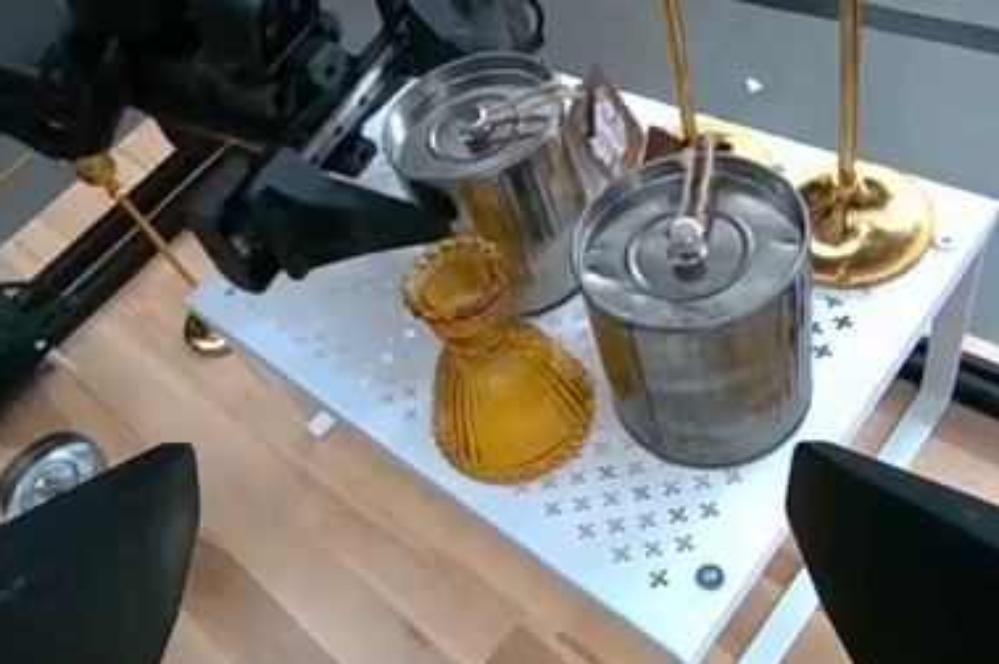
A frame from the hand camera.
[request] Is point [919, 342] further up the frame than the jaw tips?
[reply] yes
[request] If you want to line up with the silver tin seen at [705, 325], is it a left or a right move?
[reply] right
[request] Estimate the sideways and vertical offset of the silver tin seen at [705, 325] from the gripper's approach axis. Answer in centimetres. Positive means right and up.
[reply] 7.3, -3.4
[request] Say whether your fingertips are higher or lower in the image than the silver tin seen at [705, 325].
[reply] lower
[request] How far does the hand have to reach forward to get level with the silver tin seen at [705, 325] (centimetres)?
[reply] 14.6
